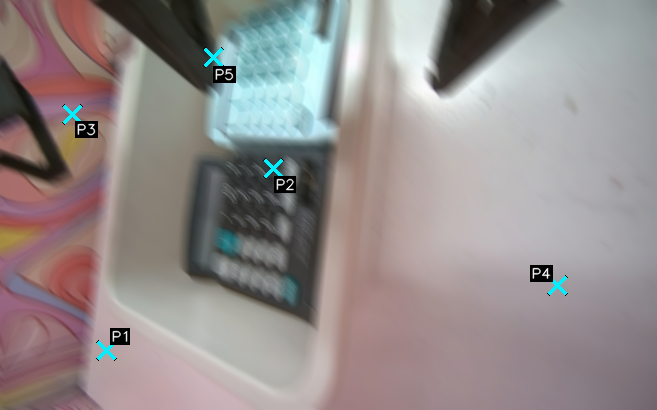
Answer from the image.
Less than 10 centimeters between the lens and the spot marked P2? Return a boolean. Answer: False
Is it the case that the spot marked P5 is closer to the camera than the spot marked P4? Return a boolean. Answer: True
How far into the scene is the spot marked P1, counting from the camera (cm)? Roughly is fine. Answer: Maybe 47 centimeters.
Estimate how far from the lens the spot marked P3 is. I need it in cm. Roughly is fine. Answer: Depth: 53 centimeters.
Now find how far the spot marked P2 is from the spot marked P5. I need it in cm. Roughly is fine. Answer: 10 centimeters or so.
